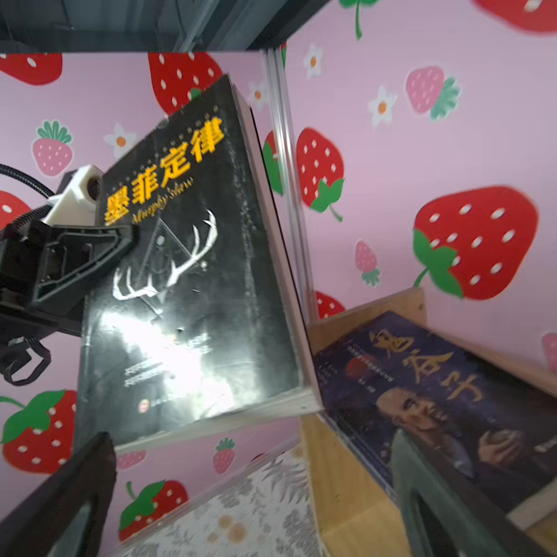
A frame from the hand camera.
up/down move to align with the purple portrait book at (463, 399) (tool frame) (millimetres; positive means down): 112
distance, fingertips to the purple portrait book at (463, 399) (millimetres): 236
